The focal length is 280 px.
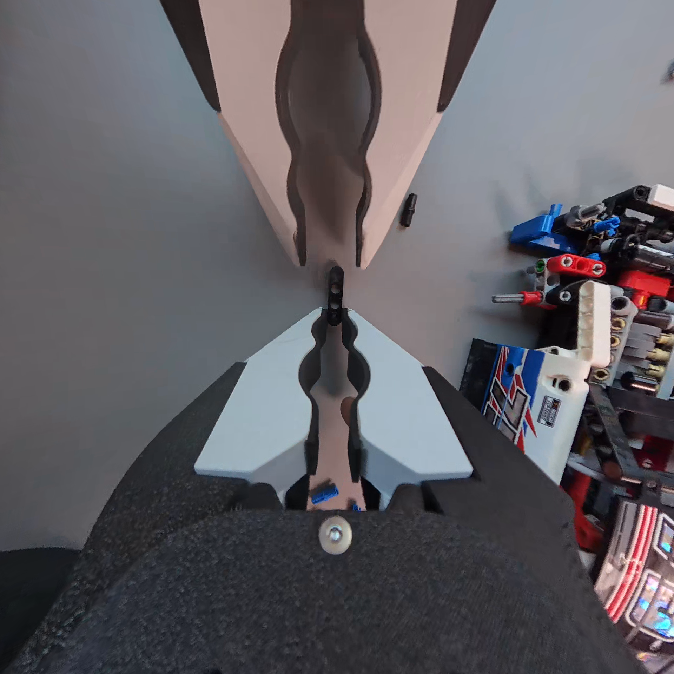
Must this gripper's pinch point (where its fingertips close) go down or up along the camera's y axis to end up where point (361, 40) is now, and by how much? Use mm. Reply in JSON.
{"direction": "up", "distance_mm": 75}

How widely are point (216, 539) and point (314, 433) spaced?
0.100 feet

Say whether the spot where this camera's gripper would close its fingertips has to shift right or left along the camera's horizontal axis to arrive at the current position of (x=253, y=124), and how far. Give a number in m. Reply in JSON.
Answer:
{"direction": "left", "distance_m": 0.027}

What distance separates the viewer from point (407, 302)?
6.20 inches

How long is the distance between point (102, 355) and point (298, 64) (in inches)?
7.08

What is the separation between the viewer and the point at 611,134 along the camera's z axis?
0.155 m

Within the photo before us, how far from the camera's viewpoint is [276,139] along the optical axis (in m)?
0.095

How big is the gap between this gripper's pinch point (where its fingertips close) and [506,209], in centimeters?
10.9

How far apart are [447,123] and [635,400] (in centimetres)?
15.6

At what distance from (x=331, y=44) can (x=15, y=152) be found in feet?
0.537

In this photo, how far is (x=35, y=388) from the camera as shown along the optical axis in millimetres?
148

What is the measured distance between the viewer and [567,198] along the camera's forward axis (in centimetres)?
15.7

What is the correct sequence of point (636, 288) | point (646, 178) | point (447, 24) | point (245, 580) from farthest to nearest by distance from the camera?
point (646, 178) > point (636, 288) > point (447, 24) > point (245, 580)

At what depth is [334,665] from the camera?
37 millimetres

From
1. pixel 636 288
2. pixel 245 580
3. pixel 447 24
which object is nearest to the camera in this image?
pixel 245 580

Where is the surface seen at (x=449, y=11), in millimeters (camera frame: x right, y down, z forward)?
(30, -86, 75)

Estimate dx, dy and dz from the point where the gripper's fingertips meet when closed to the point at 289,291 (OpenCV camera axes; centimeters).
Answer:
(-2.6, -1.0, 0.0)

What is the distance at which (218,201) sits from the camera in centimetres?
14.6

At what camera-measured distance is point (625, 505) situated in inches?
3.85

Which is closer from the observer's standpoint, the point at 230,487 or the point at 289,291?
the point at 230,487

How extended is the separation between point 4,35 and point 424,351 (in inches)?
10.05

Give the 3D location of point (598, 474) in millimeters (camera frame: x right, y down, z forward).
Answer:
(102, 54, 111)

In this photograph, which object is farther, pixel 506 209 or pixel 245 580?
pixel 506 209

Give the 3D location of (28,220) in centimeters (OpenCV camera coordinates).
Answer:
(-15.3, -5.8, 14.0)

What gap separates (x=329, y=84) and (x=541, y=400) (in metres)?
0.183

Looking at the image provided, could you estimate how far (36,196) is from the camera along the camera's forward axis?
0.458 feet
